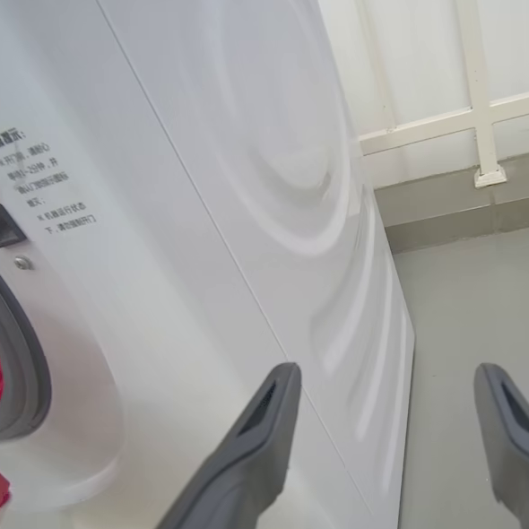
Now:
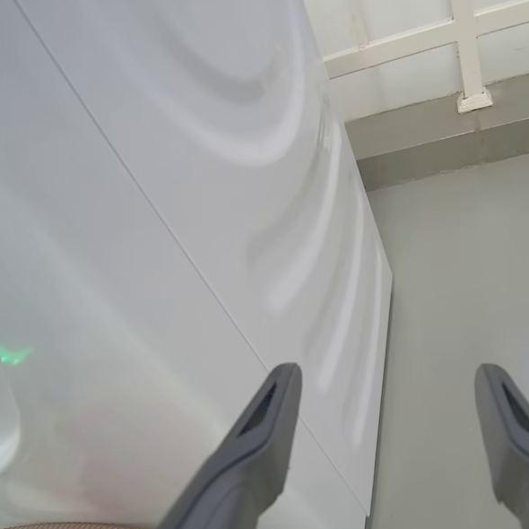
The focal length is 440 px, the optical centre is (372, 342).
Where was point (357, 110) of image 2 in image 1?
[384, 180]
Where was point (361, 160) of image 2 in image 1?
[389, 227]
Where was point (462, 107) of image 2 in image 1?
[478, 182]
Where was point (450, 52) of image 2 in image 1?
[468, 135]
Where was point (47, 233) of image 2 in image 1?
[190, 322]
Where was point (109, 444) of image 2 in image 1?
[189, 478]
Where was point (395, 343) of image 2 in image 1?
[418, 397]
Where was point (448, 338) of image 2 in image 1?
[467, 393]
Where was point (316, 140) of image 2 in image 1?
[356, 226]
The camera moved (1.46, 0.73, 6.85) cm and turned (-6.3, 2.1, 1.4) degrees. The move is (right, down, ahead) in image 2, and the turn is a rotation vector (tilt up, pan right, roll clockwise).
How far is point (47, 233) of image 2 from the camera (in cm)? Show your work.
Same point in image 1: (190, 322)
Lens distortion: small
Corrected for the turn = (190, 322) rotated by (6.3, -2.1, -1.4) degrees = (168, 277)
Shift in x = 168 − 47 = 121 px
Pixels from centre = 168 − 372 = -204 px
Depth = (focal length × move right − pixels from centre × move ahead) ÷ shift = (440 × 1.46 − (-204) × 6.85) ÷ 121 = (642.4 − (-1397.4)) ÷ 121 = 2039.8 ÷ 121 = 16.9 cm
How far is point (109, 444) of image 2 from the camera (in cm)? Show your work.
Same point in image 1: (189, 478)
Lens distortion: small
Corrected for the turn = (189, 478) rotated by (6.3, -2.1, -1.4) degrees = (178, 433)
Shift in x = 178 − 109 = 69 px
Pixels from centre = 178 − 372 = -194 px
Depth = (focal length × move right − pixels from centre × move ahead) ÷ shift = (440 × 1.46 − (-194) × 6.85) ÷ 69 = (642.4 − (-1328.9)) ÷ 69 = 1971.3 ÷ 69 = 28.6 cm
